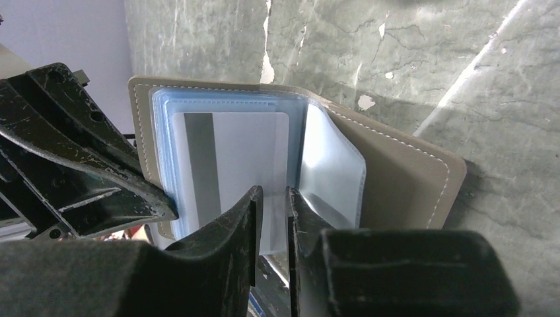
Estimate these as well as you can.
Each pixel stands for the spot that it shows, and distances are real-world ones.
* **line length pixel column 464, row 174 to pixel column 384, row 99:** 4cm
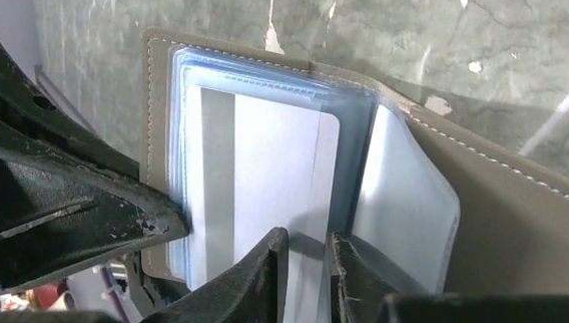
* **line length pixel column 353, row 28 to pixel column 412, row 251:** 7cm
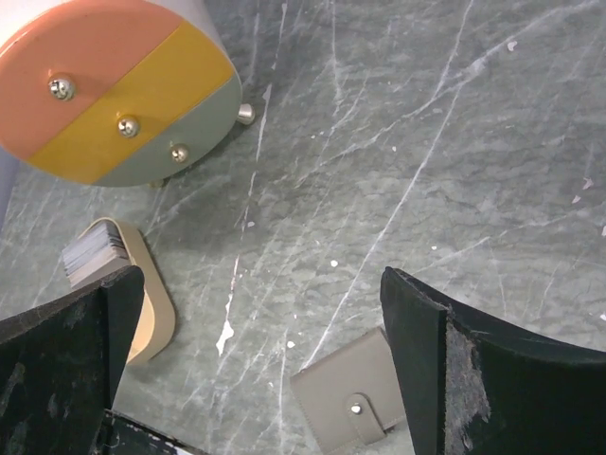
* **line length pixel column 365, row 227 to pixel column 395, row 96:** 14cm
